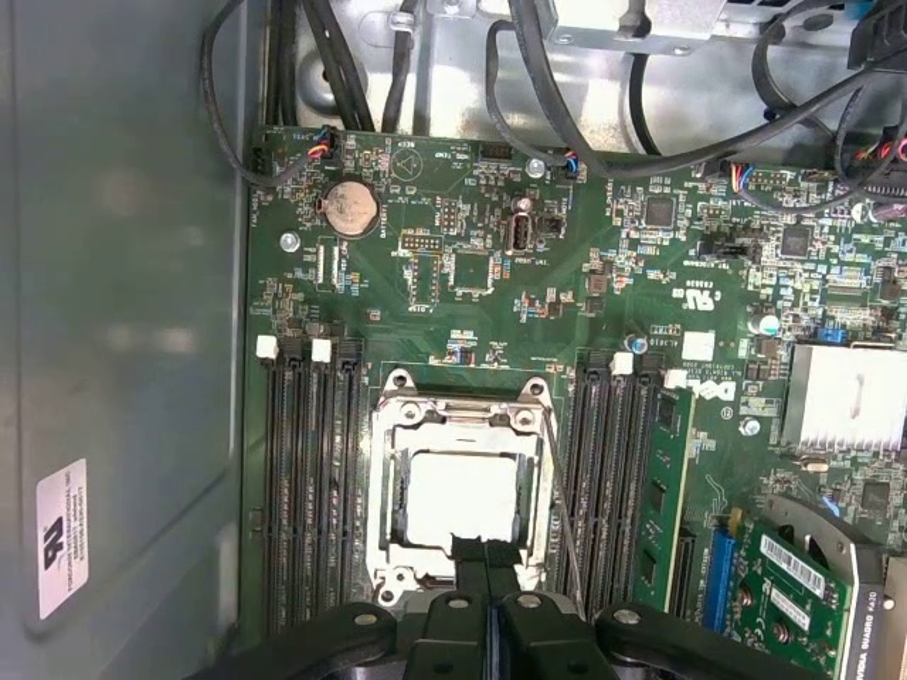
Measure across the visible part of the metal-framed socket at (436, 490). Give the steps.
Actual size ≈ 7.7 cm
Edge pixels: (369, 486), (552, 497)
Size in the image = √((552 - 369)² + (497 - 486)²) = 183 px
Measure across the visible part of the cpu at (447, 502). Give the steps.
Actual size ≈ 4.5 cm
Edge pixels: (405, 501), (516, 505)
Size in the image = √((516 - 405)² + (505 - 501)²) = 111 px
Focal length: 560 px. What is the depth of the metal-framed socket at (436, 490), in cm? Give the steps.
Depth = focal length · actual size / size in the image = 560 · 7.7 / 183 = 23.6 cm
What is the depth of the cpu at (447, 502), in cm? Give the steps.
Depth = focal length · actual size / size in the image = 560 · 4.5 / 111 = 22.7 cm
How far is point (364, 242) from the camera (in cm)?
22.5
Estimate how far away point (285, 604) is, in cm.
24.0
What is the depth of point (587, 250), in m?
0.229
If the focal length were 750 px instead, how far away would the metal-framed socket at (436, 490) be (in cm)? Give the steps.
Depth = focal length · actual size / size in the image = 750 · 7.7 / 183 = 31.6 cm
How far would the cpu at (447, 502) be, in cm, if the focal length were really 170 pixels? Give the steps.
Depth = focal length · actual size / size in the image = 170 · 4.5 / 111 = 6.9 cm
